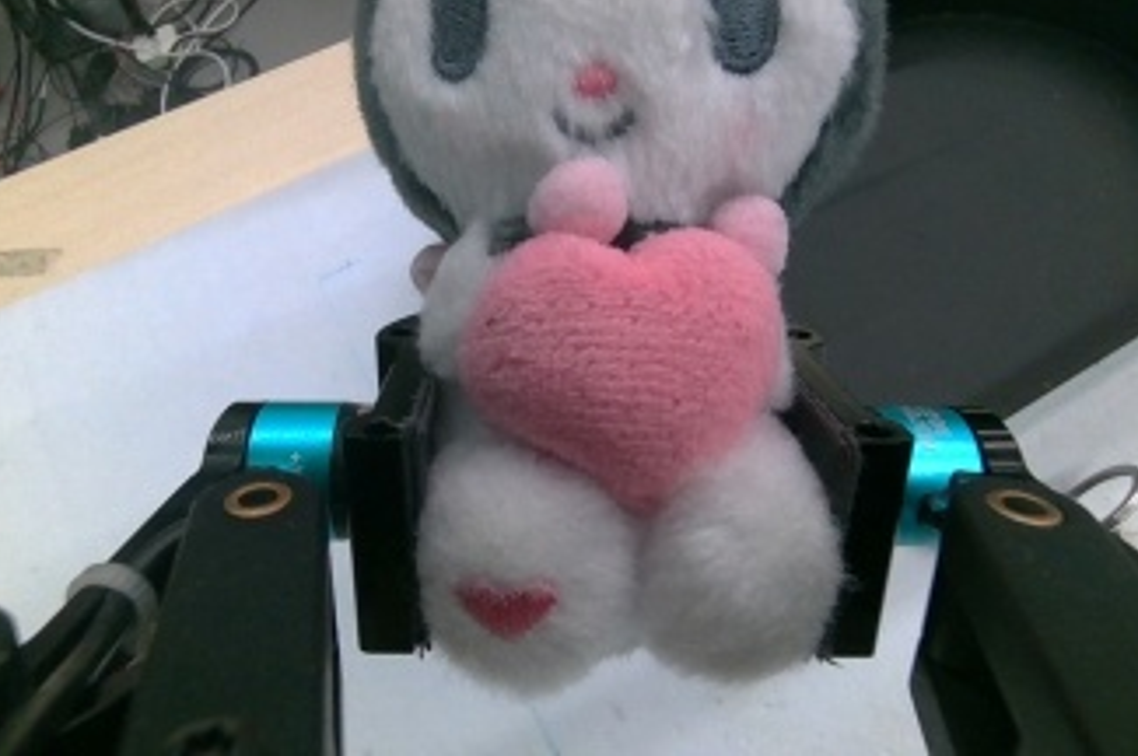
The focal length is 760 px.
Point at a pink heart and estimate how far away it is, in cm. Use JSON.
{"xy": [618, 355], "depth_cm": 5.4}
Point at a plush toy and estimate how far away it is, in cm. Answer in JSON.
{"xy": [625, 64], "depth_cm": 6.1}
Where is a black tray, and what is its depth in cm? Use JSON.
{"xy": [1041, 215], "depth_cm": 26.6}
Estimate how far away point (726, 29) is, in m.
0.06
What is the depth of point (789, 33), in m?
0.06
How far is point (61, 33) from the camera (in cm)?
118.1
